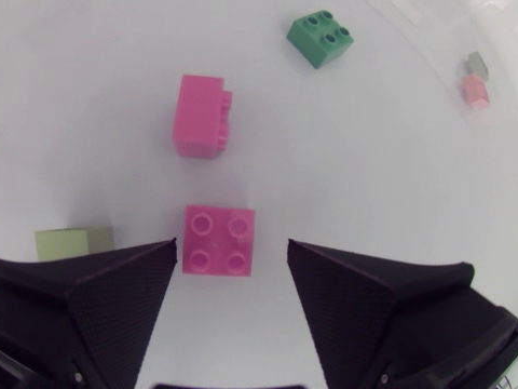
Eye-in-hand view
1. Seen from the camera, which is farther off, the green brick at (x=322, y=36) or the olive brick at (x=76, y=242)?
Of the pair the green brick at (x=322, y=36) and the olive brick at (x=76, y=242), the one farther out is the green brick.
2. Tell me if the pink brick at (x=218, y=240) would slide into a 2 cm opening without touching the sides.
No
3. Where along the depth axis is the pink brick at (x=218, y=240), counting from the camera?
The estimated depth of the pink brick at (x=218, y=240) from the camera is 0.106 m.
